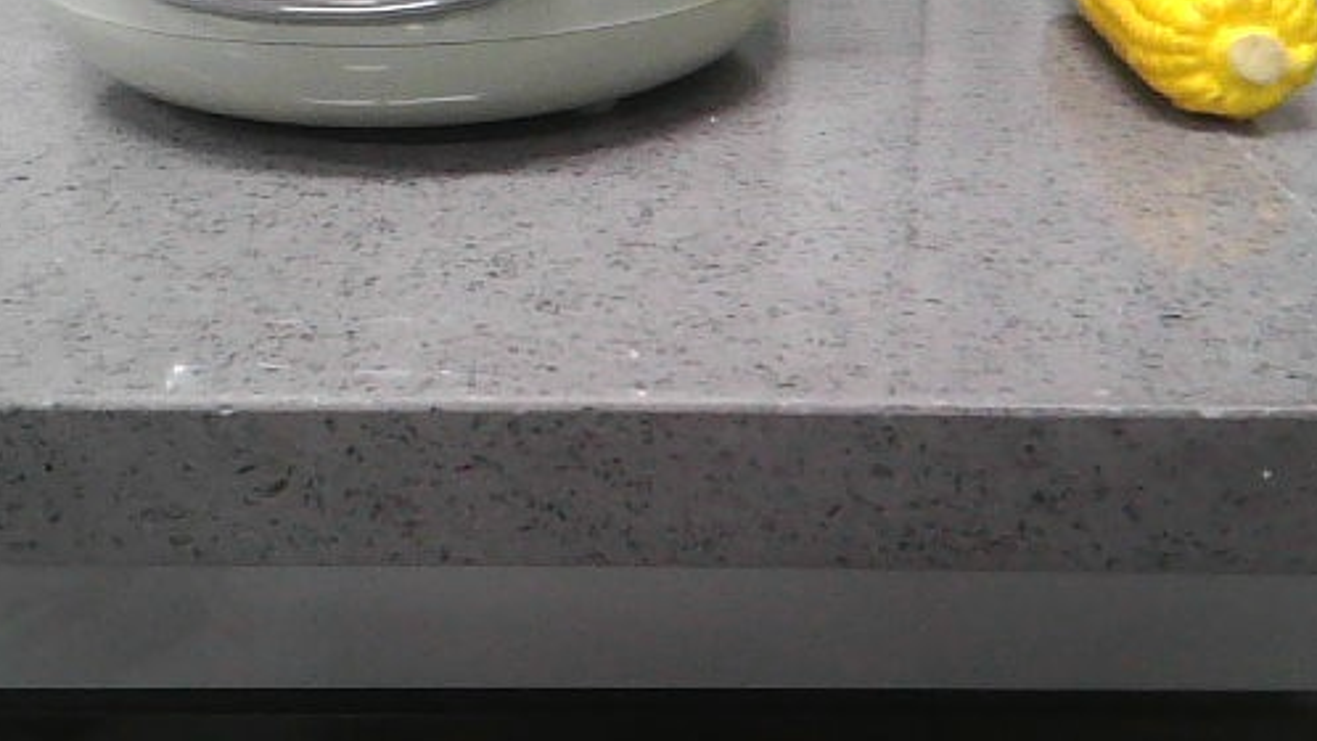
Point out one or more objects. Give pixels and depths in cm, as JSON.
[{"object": "yellow corn cob", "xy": [1201, 17], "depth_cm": 36.6}]
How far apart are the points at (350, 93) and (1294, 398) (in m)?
0.230
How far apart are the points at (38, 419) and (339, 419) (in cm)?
5.9
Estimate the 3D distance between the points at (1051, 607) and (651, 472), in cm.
10.5
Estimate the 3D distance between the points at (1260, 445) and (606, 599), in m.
0.141
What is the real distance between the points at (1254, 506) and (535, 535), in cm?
14.4
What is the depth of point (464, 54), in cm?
33.6
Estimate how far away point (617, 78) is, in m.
0.361
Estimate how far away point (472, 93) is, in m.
0.344
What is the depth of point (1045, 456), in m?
0.255
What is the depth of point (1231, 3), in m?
0.364
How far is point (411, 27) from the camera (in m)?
0.331
